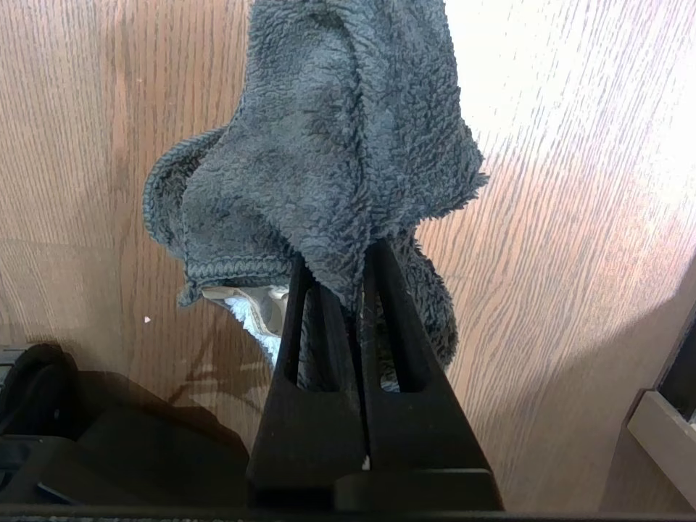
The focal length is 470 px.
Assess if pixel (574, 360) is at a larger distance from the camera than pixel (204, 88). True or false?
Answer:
True.
